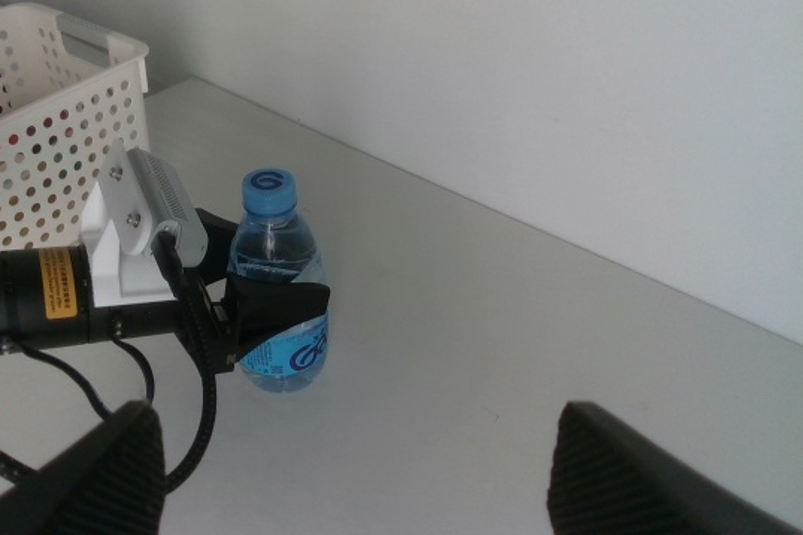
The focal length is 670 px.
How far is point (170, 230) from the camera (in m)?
0.339
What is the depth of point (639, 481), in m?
0.089
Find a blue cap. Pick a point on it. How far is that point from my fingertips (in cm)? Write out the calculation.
Where the fingertips would meet: at (362, 445), depth ≈ 11.9 cm
Blue cap: at (267, 183), depth ≈ 40.8 cm
Ahead = object depth − fingertip depth = 40.8 − 11.9 = 28.9 cm
Right of the fingertips ≈ -4.1 cm
Down from the fingertips ≈ -8.1 cm
Total distance = √(ahead² + right² + down²) = √(28.9² + (-4.1)² + (-8.1)²) = 30.3 cm
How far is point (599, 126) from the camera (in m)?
0.547
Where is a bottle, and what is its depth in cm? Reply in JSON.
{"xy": [273, 253], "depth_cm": 41.6}
